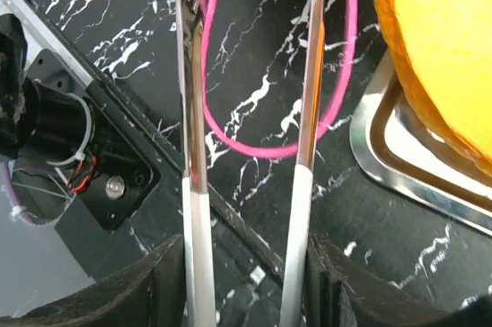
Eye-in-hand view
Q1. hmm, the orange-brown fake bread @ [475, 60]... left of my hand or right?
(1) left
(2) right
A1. 2

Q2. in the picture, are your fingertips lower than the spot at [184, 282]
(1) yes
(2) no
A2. 2

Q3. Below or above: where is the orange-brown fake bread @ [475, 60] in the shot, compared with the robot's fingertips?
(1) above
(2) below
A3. 1

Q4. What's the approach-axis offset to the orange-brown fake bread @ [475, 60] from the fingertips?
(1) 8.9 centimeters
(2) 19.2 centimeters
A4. 1

